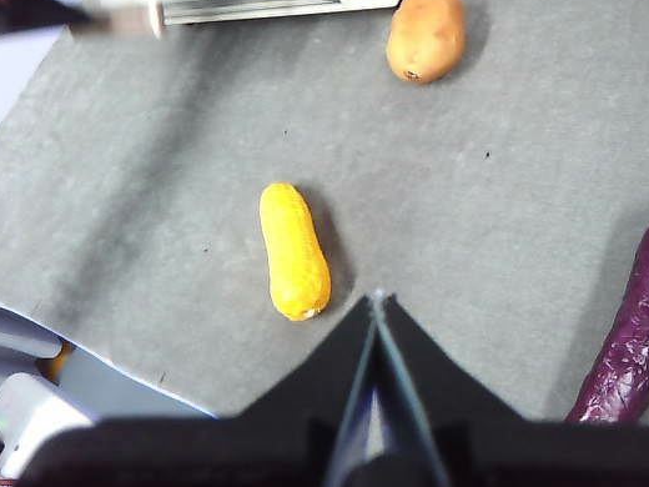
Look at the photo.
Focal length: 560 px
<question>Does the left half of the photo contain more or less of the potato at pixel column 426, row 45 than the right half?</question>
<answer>Less.</answer>
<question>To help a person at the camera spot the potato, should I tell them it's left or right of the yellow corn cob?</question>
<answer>Right.</answer>
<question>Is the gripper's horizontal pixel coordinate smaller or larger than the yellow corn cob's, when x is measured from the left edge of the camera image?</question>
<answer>Larger.</answer>
